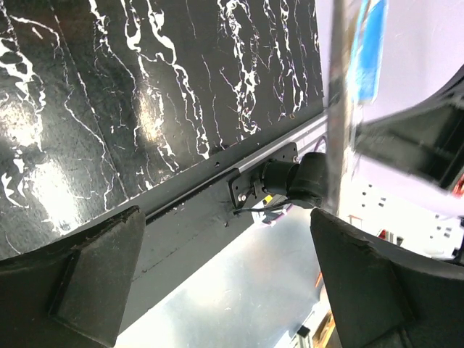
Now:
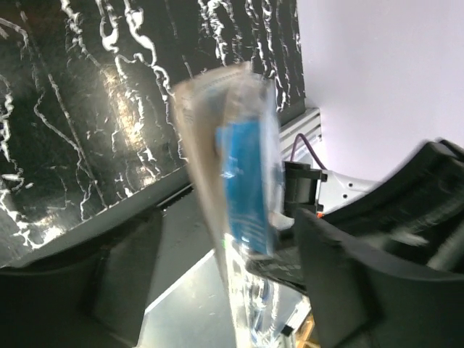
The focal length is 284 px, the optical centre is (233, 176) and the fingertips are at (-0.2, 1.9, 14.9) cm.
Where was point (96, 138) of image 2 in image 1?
[119, 132]
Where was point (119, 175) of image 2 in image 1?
[140, 168]
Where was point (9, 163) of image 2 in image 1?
[42, 154]
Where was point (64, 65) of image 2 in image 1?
[91, 64]
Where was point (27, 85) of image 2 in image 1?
[58, 82]
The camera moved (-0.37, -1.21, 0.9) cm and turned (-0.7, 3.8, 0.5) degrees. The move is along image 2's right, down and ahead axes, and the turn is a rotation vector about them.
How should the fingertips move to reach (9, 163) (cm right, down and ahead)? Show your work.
Same point in image 1: (42, 154)
Lens distortion: small
With the camera's turn undone = (42, 154) rotated by (0.7, -3.8, -0.5) degrees = (13, 151)
Parallax in y = 151 − 163 = -12 px
Pixels from centre = 151 − 176 = -25 px
Depth = (focal length × move down − pixels from centre × move ahead) ÷ parallax = (284 × (-1.21) − (-25) × 0.9) ÷ (-12) = (-343.64 − (-22.5)) ÷ (-12) = -321.14 ÷ (-12) = 26.8 cm
Right of the camera ≈ -21.4 cm
Down from the camera ≈ -1.3 cm
From the fingertips = (right, down, depth) − fingertips = (-21.4, -1.3, 26.8) − (-0.2, 1.9, 14.9) = (-21.2, -3.2, 11.9) cm
Would the fingertips close on that exact spot? no
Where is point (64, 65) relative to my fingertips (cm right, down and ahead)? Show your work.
Same point in image 1: (91, 64)
Lens distortion: small
With the camera's turn undone = (91, 64) rotated by (0.7, -3.8, -0.5) degrees = (65, 57)
Parallax in y = 57 − 65 = -8 px, too small to triangulate
Estimated depth ≈ 28.7 cm
Right of the camera ≈ -17.3 cm
Down from the camera ≈ -11.4 cm
From the fingertips = (right, down, depth) − fingertips = (-17.3, -11.4, 28.7) − (-0.2, 1.9, 14.9) = (-17.1, -13.3, 13.8) cm
Would the fingertips close on that exact spot? no
